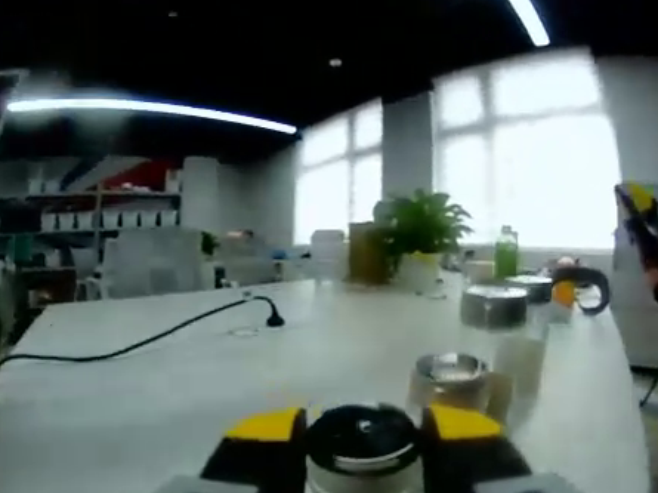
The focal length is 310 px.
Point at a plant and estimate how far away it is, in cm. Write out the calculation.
Pixel: (425, 224)
Edge pixels: (385, 233), (467, 212)
Apparent span = sqrt((467 - 385)**2 + (233 - 212)**2) = 85 px
Real span ~ 31.1 cm
Depth = focal length * real span / apparent span = 310 * 31.1 / 85 = 113.4 cm
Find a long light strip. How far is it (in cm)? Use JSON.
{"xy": [185, 110], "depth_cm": 280.8}
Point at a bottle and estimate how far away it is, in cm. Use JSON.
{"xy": [507, 246], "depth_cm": 71.8}
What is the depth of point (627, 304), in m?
1.595
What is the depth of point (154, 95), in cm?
271.2
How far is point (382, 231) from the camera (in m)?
1.145
